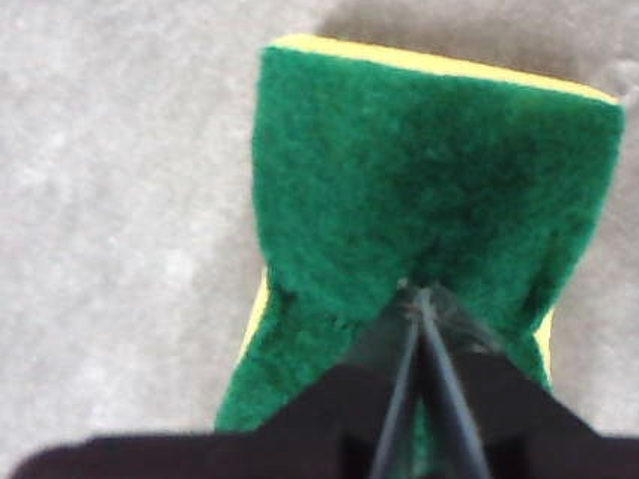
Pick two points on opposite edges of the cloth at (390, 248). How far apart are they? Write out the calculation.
Real size ≈ 6.7 cm
Opposite edges: (257, 232), (572, 271)
Size in pixels = √((572 − 257)² + (271 − 232)²) = 317 px
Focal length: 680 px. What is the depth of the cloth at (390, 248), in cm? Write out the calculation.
Distance from the camera = focal length × real size ÷ size in pixels = 680 × 6.7 ÷ 317 = 14.4 cm
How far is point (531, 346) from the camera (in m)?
0.14
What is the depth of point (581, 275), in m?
0.16
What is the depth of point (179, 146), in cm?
15.6
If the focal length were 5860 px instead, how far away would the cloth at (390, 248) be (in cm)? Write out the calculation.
Distance from the camera = focal length × real size ÷ size in pixels = 5860 × 6.7 ÷ 317 = 123.9 cm
